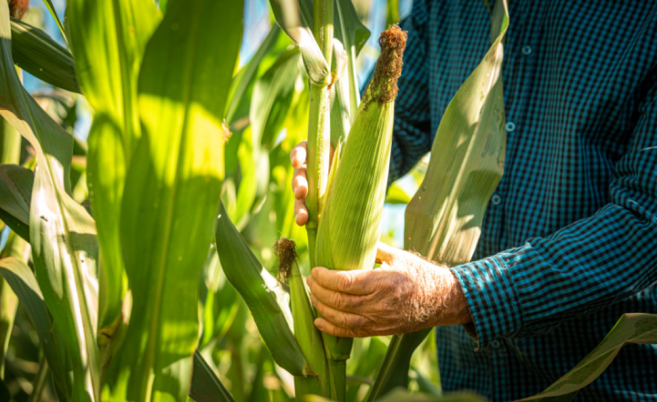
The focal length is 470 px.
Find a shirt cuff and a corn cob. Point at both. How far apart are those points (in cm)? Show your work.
Shirt cuff: at (490, 298), depth ≈ 57.5 cm
Corn cob: at (363, 169), depth ≈ 45.3 cm
Offset in the image plane ≈ 22.2 cm
Depth offset = 57.5 - 45.3 = 12.2 cm
Total distance = sqrt(offset in the image plane^2 + depth offset^2) = sqrt(22.2^2 + 12.2^2) = 25.3 cm
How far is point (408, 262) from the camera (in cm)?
53.4
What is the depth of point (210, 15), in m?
0.31
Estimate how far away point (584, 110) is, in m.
0.72
